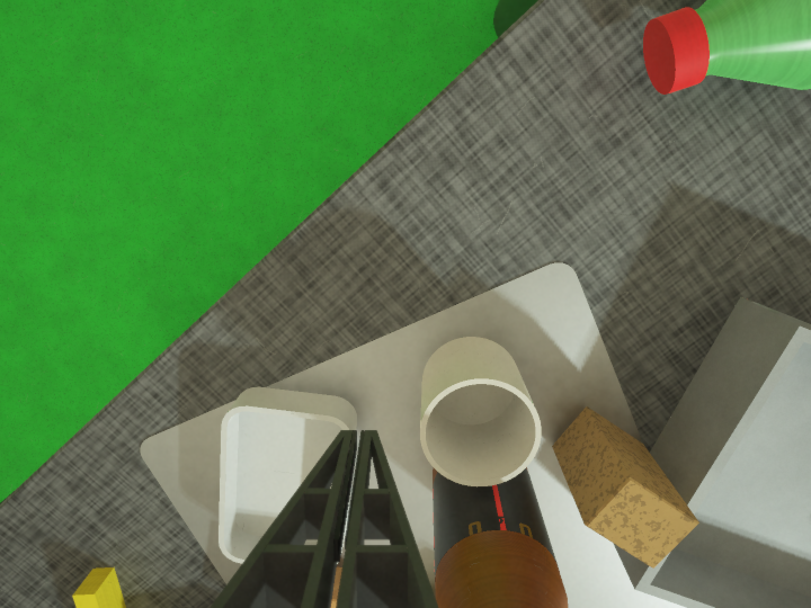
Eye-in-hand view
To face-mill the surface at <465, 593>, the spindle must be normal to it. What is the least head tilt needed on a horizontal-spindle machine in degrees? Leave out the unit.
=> 27
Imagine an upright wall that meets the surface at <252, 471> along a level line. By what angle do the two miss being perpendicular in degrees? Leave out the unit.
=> 0
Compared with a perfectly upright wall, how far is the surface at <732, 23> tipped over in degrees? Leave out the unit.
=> 61
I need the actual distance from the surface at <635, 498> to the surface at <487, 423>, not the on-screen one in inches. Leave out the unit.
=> 3
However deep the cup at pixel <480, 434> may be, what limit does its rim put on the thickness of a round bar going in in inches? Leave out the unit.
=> 2
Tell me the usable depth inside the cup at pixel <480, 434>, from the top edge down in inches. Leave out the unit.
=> 2
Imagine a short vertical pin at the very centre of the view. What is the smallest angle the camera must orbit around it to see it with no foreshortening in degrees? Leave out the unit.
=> 73
